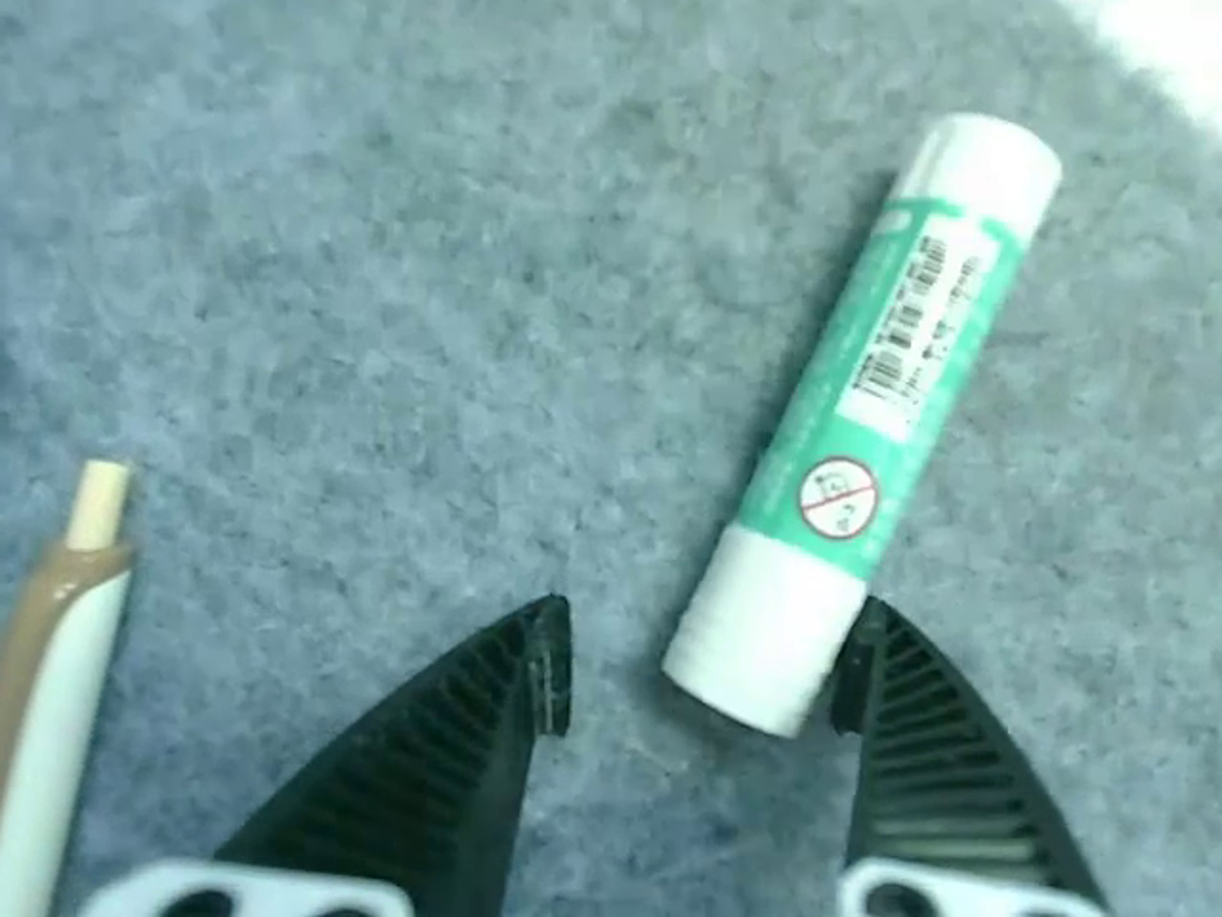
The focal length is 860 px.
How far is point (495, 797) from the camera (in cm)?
9.6
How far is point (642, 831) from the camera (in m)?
0.121
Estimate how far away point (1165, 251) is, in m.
0.126
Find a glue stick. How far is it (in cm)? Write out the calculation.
Pixel: (778, 597)
Edges: (723, 711), (1008, 123)
Span in the image = √((1008 - 723)² + (711 - 123)²) = 653 px
Actual span ≈ 8.4 cm
Distance = focal length · actual span / span in the image = 860 · 8.4 / 653 = 11.1 cm
